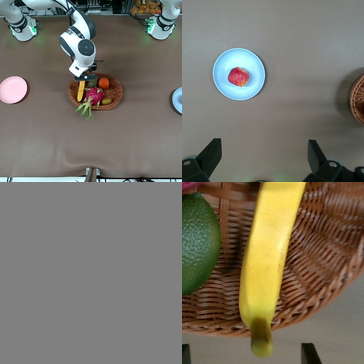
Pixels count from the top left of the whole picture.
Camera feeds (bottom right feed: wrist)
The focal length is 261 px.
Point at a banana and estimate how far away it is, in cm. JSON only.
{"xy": [282, 212], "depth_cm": 19.9}
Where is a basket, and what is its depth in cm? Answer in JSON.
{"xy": [352, 225], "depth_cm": 21.3}
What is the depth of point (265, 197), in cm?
19.7
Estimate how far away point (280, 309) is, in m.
0.228
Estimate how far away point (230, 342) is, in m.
0.308
